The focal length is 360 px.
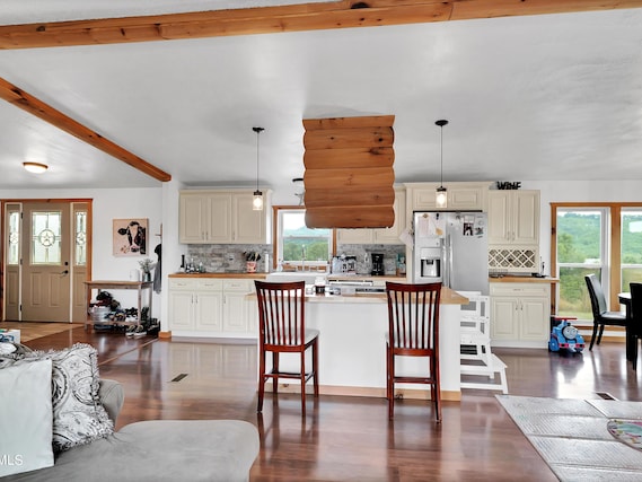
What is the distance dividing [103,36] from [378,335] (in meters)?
2.92

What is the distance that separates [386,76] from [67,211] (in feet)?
20.5

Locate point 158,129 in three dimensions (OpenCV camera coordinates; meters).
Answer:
(-1.62, -1.11, 3.57)

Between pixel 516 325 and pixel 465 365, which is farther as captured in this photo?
pixel 516 325

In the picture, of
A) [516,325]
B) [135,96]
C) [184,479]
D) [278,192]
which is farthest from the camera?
[278,192]

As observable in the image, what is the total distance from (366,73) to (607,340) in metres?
5.30

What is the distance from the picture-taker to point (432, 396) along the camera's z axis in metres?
2.95

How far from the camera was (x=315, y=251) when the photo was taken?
19.4ft

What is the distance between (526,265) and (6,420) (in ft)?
18.3

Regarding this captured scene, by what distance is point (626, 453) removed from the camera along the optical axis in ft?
7.25

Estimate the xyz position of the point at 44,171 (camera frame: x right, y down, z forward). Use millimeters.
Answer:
(-3787, -959, 4929)

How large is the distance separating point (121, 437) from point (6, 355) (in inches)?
25.6

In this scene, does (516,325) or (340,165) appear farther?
(516,325)

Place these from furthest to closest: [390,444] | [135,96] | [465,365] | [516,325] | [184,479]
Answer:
[516,325] > [465,365] > [135,96] > [390,444] > [184,479]

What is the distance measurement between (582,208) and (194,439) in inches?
238

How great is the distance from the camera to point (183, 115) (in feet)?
10.6

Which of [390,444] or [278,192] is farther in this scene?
[278,192]

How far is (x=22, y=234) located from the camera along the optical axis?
6.35m

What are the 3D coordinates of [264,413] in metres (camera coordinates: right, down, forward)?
(-0.45, 1.36, 2.82)

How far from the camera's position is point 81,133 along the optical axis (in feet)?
11.7

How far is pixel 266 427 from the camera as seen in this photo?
260 centimetres

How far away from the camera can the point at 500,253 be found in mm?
5159

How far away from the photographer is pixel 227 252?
5975mm
